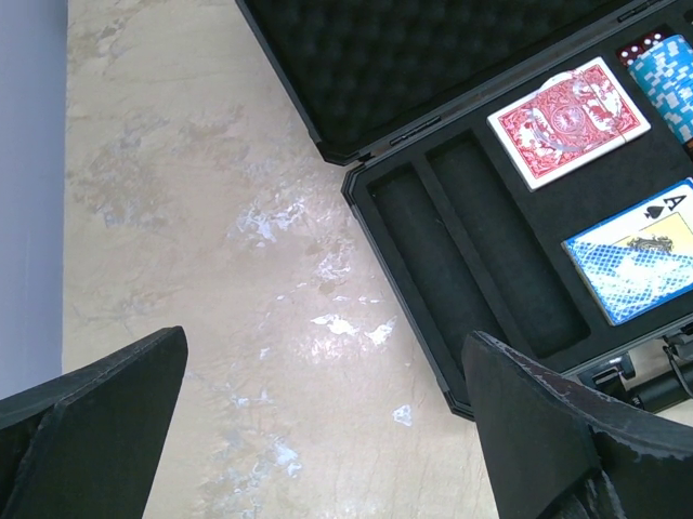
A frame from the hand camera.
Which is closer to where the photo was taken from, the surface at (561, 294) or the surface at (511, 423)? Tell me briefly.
The surface at (511, 423).
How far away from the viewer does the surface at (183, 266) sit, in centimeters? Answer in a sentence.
I'd estimate 45.0 centimeters.
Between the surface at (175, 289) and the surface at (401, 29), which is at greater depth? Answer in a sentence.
My answer is the surface at (175, 289).
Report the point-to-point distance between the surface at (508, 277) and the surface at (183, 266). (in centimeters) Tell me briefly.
Looks like 29.6 centimeters.
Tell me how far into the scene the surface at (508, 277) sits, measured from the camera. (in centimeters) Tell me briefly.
Roughly 35.5 centimeters.
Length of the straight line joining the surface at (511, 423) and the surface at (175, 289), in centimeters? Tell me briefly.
About 39.8 centimeters.
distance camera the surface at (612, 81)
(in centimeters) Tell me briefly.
Roughly 33.2 centimeters from the viewpoint.
